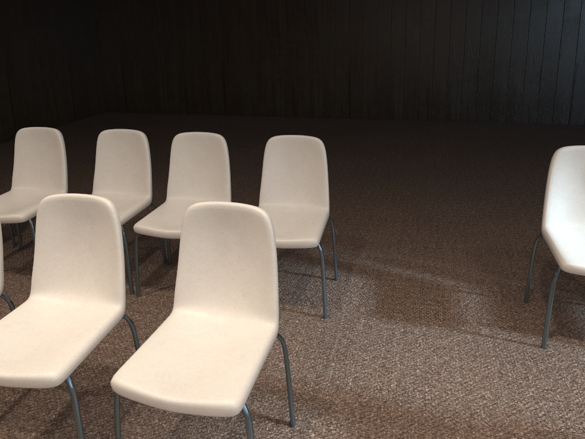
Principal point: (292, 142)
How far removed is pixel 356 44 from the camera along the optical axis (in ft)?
25.5

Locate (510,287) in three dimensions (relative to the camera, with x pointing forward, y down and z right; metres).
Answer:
(2.97, 0.86, 1.29)

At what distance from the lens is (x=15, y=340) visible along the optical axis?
6.00 ft

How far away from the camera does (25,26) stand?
23.9 ft

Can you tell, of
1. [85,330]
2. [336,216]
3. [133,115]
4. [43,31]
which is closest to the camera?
[85,330]

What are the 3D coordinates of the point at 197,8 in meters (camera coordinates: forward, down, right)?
(8.30, -2.21, -1.58)

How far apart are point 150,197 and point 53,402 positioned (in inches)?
52.5

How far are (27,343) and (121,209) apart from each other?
4.24ft

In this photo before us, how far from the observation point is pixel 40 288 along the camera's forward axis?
2087 millimetres

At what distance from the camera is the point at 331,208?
4.27m

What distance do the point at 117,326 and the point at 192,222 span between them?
1.14 metres

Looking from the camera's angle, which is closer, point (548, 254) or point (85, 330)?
point (85, 330)

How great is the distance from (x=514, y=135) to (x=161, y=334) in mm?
6040

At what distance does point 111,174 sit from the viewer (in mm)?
3346

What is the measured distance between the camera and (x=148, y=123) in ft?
26.4

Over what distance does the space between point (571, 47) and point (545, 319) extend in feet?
19.0

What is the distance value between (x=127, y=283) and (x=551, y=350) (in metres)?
2.39

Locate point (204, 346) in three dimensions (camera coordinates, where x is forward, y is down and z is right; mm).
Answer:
(1782, 725, -312)

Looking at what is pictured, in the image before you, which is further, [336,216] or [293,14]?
[293,14]

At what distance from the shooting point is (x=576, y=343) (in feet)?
8.04

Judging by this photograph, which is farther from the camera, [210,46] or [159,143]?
[210,46]

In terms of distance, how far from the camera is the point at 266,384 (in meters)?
2.23

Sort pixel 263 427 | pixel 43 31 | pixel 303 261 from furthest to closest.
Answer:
1. pixel 43 31
2. pixel 303 261
3. pixel 263 427
